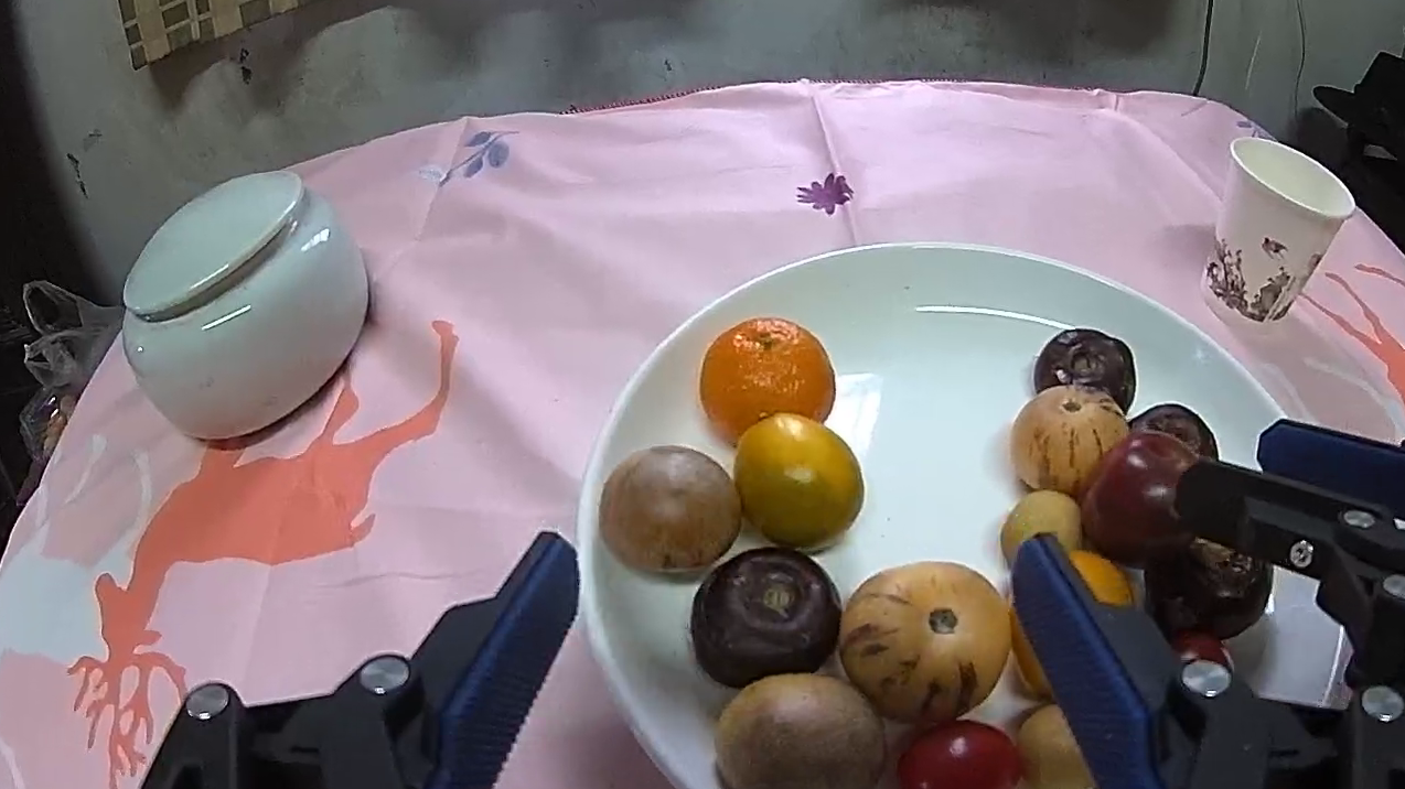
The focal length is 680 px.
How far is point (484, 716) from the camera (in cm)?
7.4
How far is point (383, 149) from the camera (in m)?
0.404
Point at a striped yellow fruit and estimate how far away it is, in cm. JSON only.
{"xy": [926, 641], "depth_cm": 15.2}
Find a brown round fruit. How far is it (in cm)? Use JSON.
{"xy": [669, 509], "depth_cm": 17.8}
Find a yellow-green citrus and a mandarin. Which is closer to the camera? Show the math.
Yellow-green citrus: pixel (796, 482), depth ≈ 19.0 cm
Mandarin: pixel (767, 377), depth ≈ 21.7 cm
Compare the depths: 19.0 < 21.7
Closer to the camera: yellow-green citrus
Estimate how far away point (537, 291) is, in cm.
29.7
